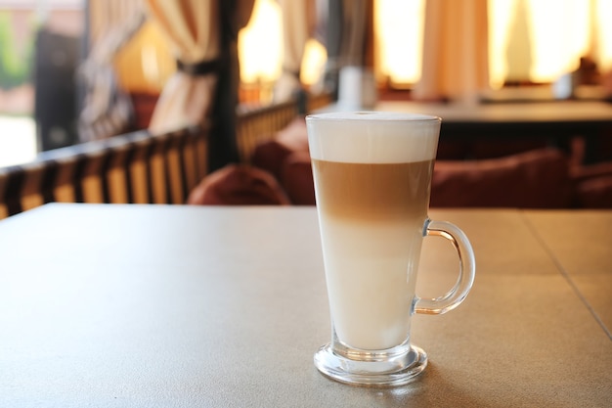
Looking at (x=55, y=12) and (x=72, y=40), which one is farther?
(x=55, y=12)

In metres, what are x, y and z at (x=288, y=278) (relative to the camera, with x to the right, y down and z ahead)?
(-0.02, 0.08, 0.79)

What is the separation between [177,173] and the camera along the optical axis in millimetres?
2275

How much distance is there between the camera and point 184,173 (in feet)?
7.72

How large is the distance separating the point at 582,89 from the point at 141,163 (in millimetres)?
5040

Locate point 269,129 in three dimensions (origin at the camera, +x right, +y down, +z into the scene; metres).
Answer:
(-0.20, -0.41, 3.80)

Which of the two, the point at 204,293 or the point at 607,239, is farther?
the point at 607,239

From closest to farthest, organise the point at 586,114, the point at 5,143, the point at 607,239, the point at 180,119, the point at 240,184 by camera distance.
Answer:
the point at 607,239 < the point at 240,184 < the point at 180,119 < the point at 586,114 < the point at 5,143

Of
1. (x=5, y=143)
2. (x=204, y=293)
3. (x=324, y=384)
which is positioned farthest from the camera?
(x=5, y=143)

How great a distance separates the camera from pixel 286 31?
5453 millimetres

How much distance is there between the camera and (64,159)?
4.89 ft

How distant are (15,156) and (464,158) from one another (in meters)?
4.33

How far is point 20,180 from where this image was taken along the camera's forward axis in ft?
4.33

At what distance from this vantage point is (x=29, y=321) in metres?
0.63

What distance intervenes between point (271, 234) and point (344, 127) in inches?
21.3

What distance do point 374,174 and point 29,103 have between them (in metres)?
9.51

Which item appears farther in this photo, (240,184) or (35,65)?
(35,65)

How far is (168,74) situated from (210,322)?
6992 millimetres

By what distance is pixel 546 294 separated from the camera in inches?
29.0

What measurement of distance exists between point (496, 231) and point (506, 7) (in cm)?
761

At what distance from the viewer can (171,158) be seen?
2.21 metres

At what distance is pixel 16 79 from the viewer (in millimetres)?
9031

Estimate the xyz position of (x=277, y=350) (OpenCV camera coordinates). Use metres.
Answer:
(-0.02, 0.12, 0.56)
